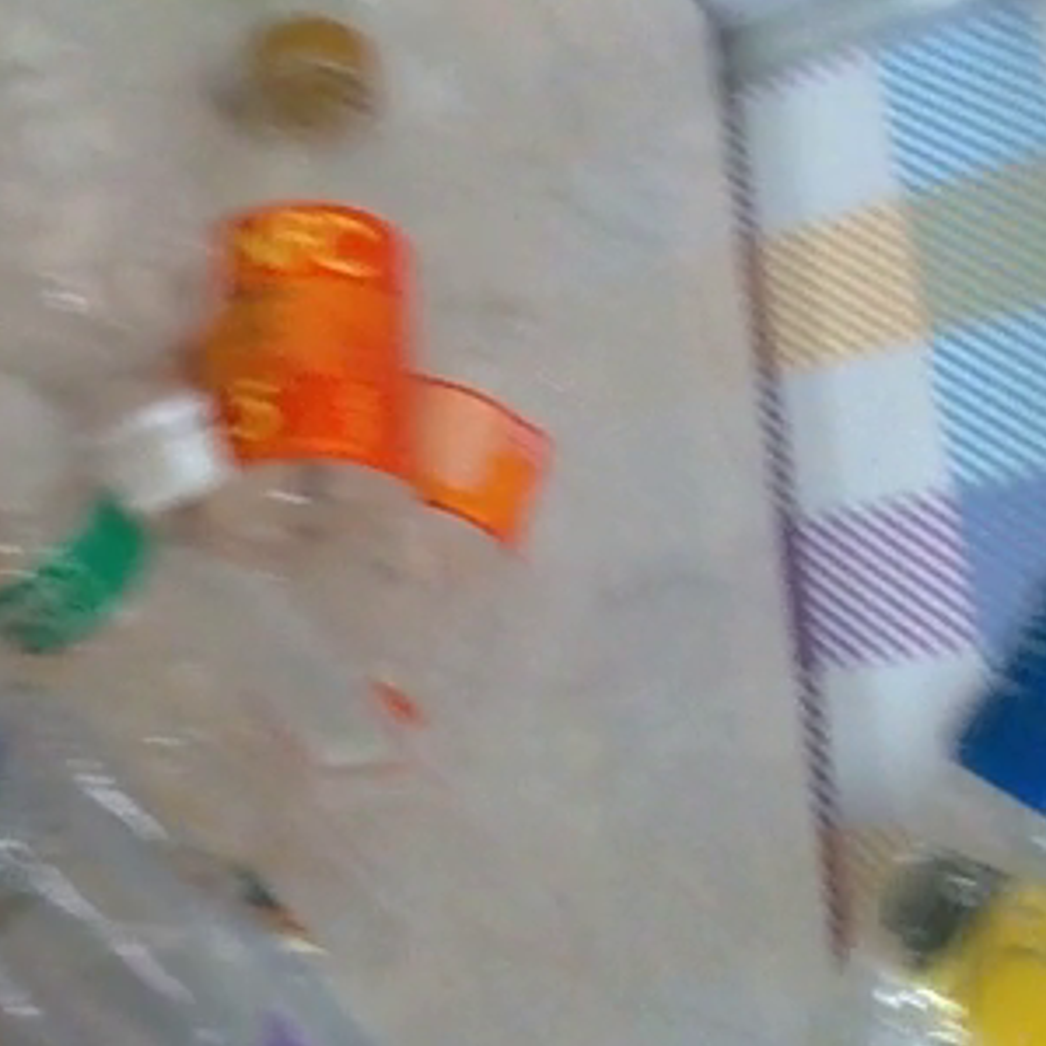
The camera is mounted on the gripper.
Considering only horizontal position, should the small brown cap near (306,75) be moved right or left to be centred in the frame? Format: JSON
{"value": "right"}

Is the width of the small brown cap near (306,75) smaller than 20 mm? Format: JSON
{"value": false}

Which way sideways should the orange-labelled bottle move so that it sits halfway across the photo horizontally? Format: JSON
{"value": "right"}

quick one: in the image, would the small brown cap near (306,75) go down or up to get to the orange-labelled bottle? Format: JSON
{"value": "down"}

